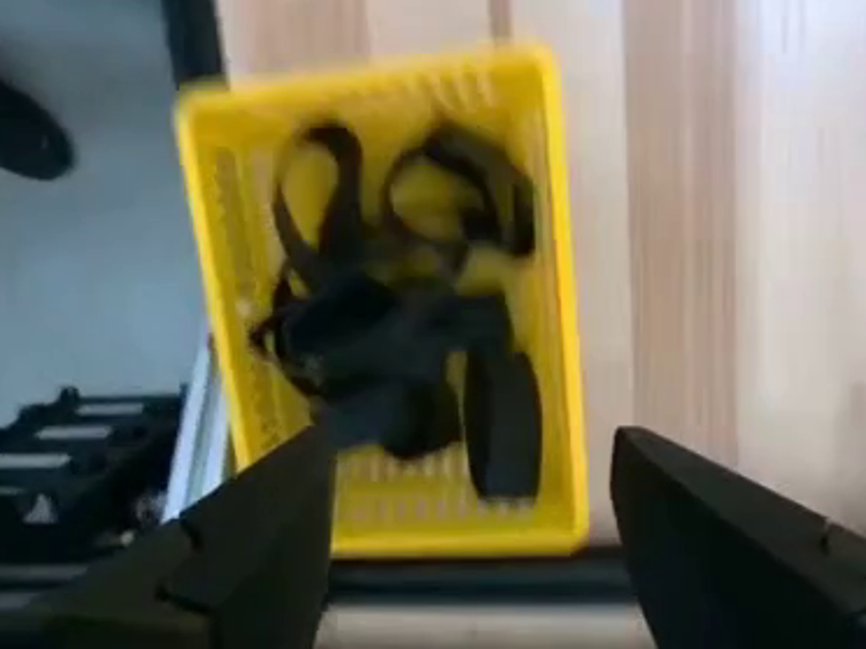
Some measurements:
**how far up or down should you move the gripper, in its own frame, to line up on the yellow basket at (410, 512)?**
You'd move 0.098 meters down.

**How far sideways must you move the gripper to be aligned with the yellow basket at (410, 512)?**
Looks like 0.008 meters to the left.

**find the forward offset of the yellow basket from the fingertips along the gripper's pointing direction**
Looks like 0.129 meters.

